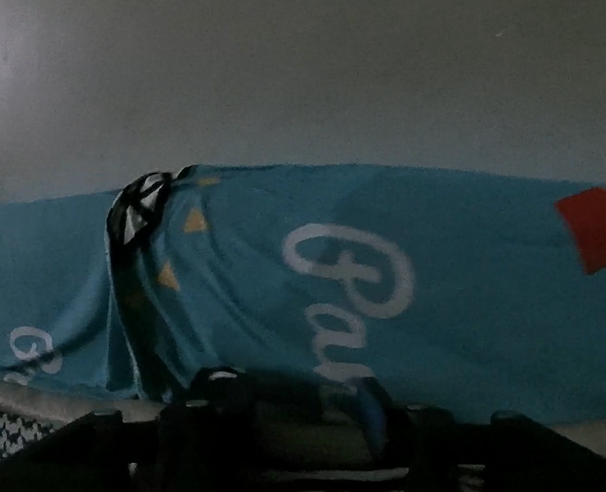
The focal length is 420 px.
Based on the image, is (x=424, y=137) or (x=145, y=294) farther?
(x=424, y=137)

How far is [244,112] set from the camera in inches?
13.75

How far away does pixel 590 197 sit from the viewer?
0.791ft

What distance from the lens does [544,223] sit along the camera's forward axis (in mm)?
241

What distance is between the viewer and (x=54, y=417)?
28.8 cm

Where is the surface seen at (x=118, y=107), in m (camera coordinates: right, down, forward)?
(-0.178, -0.138, 0.364)

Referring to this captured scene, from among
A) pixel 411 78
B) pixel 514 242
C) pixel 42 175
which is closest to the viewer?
pixel 514 242

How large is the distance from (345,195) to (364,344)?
9.7 cm

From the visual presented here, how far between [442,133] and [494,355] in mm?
182

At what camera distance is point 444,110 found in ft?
1.048

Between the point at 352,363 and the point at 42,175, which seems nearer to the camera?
the point at 352,363

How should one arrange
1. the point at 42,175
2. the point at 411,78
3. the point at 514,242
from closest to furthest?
1. the point at 514,242
2. the point at 411,78
3. the point at 42,175

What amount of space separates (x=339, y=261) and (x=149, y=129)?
0.759ft

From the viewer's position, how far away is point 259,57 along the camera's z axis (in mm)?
332

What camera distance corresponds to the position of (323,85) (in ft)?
1.087

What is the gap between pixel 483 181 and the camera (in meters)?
0.263

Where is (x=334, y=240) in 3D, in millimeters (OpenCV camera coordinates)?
(20, -4, 264)

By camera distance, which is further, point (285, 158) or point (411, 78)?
point (285, 158)

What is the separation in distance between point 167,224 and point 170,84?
0.490ft

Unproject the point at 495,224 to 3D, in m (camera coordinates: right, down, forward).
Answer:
(0.123, -0.016, 0.247)

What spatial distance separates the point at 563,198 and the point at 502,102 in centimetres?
10.8

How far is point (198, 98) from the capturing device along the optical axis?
1.151 feet

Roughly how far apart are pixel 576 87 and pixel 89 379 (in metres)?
0.487
